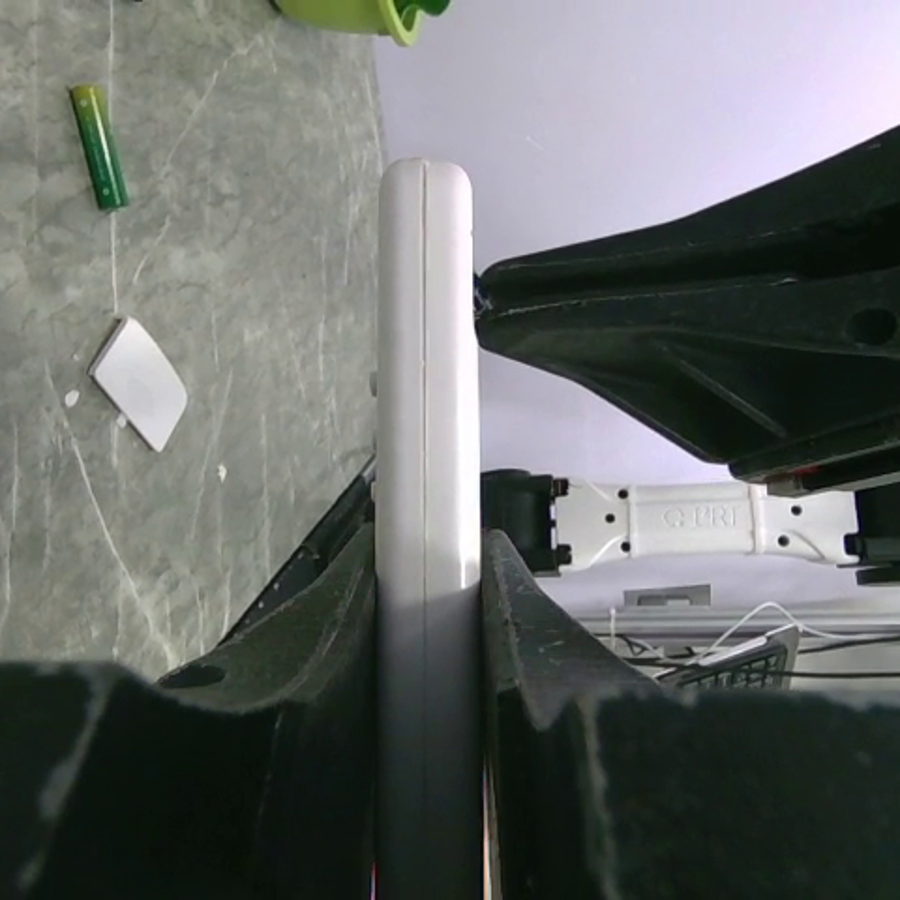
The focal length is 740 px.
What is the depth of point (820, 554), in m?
0.47
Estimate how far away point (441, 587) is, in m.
0.11
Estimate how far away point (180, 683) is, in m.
0.07
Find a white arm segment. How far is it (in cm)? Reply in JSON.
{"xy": [608, 524], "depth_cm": 50.3}
